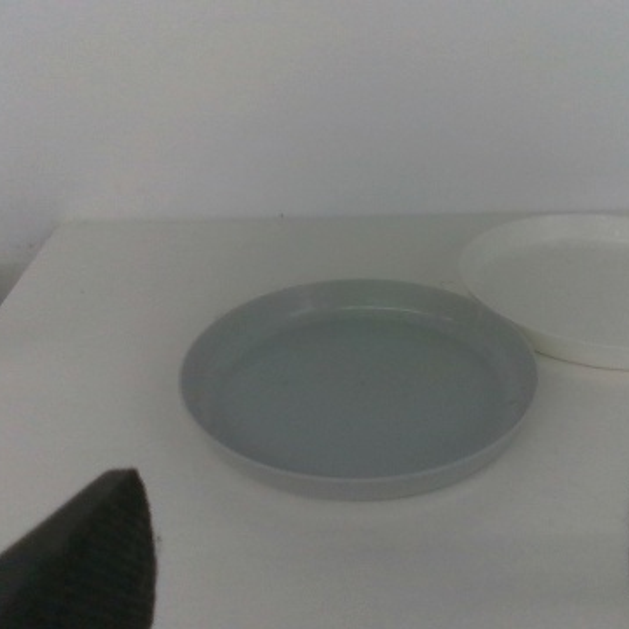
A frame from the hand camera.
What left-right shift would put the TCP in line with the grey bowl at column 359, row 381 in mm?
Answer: left: 11 mm
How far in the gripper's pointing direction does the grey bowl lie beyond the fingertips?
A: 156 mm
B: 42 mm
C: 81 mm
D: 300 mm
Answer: D
